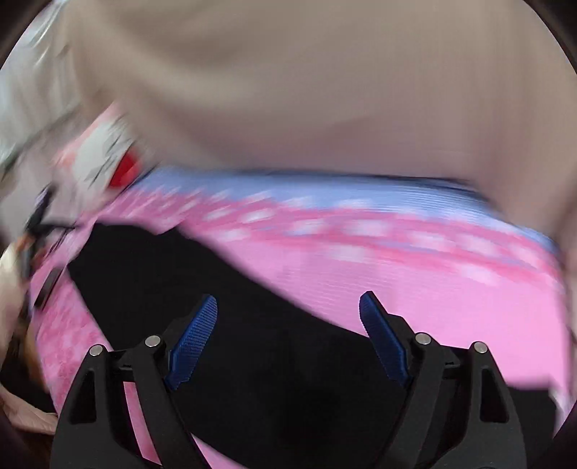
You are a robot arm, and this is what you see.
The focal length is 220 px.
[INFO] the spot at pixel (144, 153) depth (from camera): 63 centimetres
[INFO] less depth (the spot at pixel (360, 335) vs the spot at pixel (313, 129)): The spot at pixel (360, 335)
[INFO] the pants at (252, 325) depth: 23 centimetres
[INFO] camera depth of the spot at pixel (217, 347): 21 centimetres
